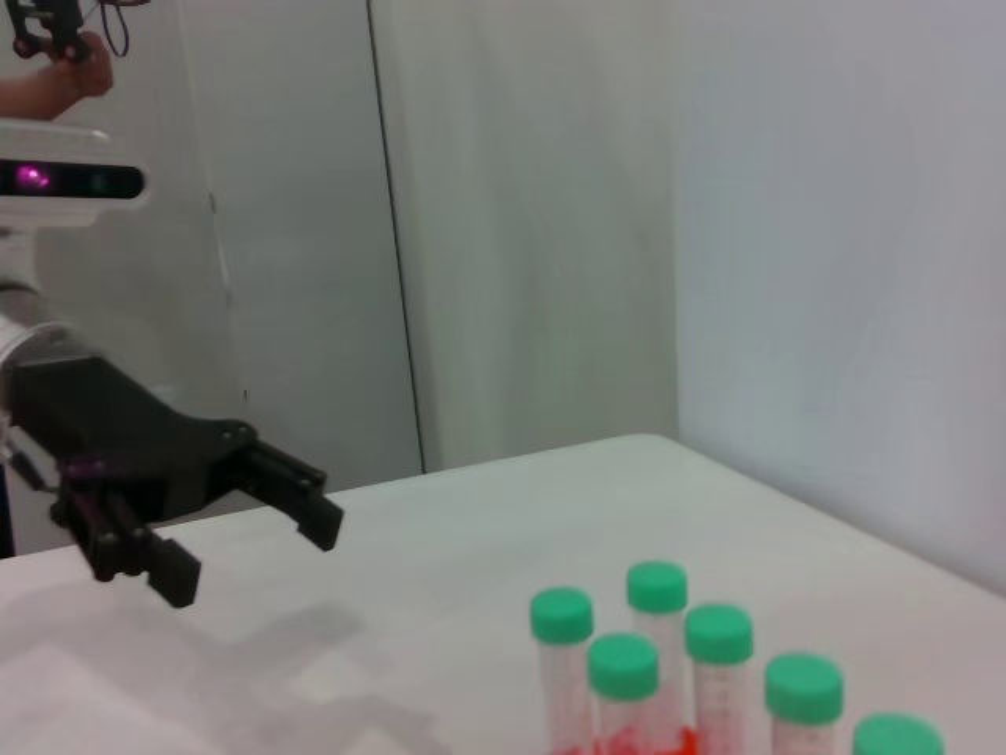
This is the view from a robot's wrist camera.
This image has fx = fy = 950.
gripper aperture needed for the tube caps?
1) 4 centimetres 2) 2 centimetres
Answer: 2
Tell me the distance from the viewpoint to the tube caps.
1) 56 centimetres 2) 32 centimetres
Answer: 2
